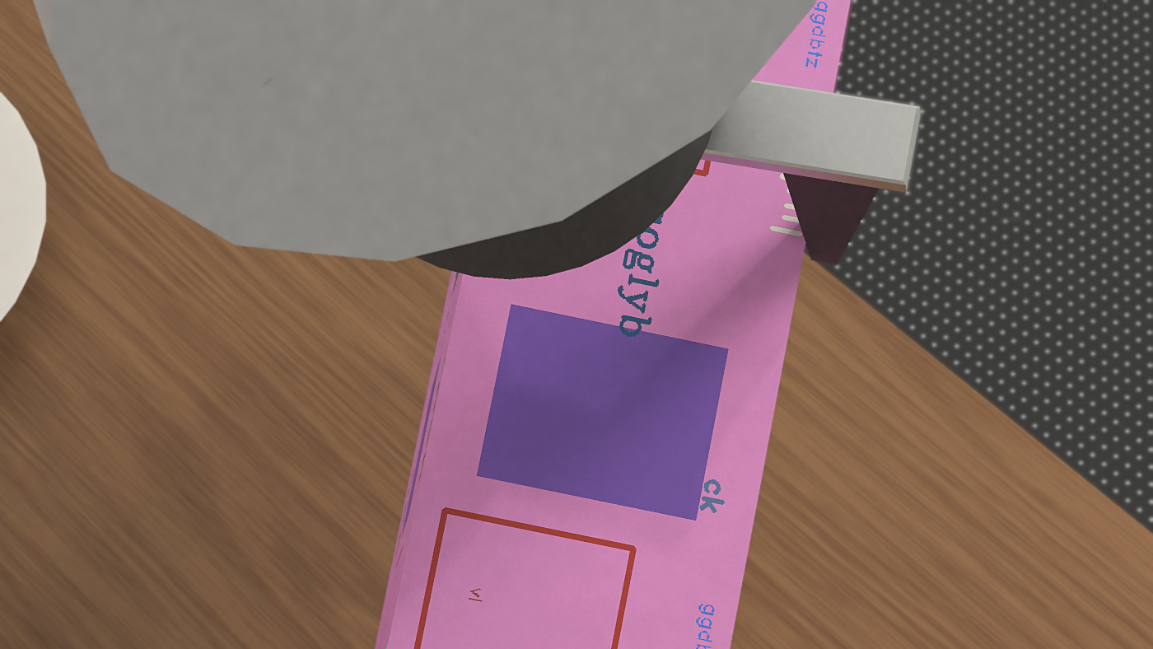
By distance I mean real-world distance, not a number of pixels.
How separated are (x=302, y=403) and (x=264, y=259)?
0.177 ft

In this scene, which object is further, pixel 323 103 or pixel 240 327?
pixel 240 327

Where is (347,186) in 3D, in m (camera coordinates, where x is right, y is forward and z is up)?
(-0.027, 0.478, 0.016)

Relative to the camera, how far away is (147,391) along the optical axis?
1045mm

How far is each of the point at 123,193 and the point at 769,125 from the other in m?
0.47

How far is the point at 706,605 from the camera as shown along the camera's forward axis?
71.1cm

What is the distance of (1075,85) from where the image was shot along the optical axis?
2.33m

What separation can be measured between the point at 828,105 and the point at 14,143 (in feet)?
1.55

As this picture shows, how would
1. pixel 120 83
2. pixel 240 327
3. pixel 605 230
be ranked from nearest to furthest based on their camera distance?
pixel 120 83, pixel 605 230, pixel 240 327

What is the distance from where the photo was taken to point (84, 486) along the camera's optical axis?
3.354ft

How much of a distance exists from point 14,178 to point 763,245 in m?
0.40

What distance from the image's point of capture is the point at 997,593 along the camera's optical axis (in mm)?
994

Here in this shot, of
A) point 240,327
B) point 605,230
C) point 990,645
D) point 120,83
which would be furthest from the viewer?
point 240,327

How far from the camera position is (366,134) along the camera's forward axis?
0.47m

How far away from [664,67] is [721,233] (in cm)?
24.4

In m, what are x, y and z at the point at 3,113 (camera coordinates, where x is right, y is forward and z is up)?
(-0.156, 1.097, 0.058)

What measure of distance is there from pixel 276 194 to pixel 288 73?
0.062ft

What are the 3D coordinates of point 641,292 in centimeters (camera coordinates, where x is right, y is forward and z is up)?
(1.2, 72.0, 0.6)

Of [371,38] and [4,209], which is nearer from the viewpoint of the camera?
[371,38]

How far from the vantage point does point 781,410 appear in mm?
1037

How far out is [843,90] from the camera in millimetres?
2334

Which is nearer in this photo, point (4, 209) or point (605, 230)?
point (605, 230)

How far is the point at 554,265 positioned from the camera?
2.124 feet
